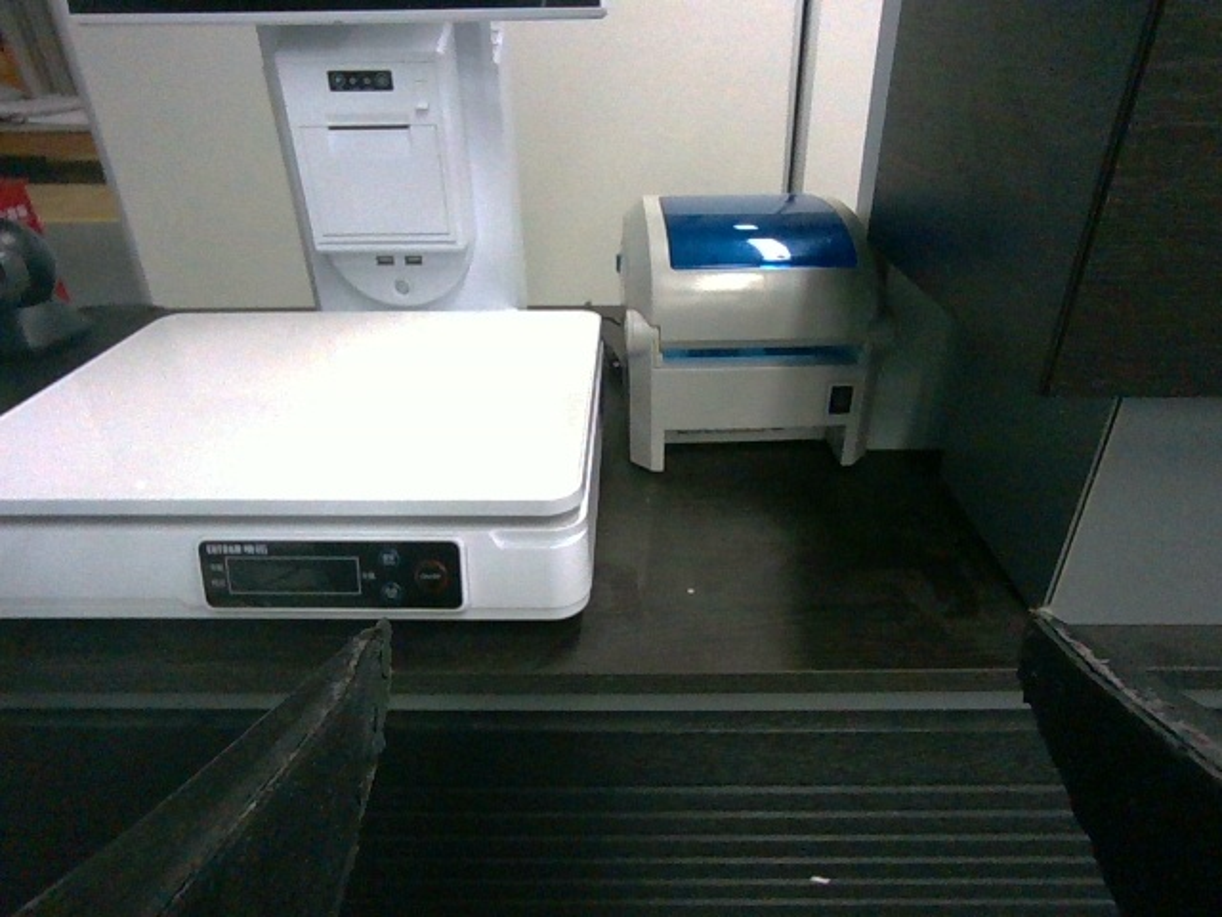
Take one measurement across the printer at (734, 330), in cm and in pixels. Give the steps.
Physical span ≈ 17.2 cm
Edges: (625, 335), (885, 325)
Apparent span = √((885 − 625)² + (335 − 325)²) = 260 px
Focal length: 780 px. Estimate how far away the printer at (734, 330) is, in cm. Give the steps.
Distance = focal length × physical span / apparent span = 780 × 17.2 / 260 = 51.6 cm
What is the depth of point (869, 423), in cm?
56.3
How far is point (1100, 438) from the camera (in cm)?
34.1
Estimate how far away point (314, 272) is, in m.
0.68
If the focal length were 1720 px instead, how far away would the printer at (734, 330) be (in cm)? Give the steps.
Distance = focal length × physical span / apparent span = 1720 × 17.2 / 260 = 113.8 cm
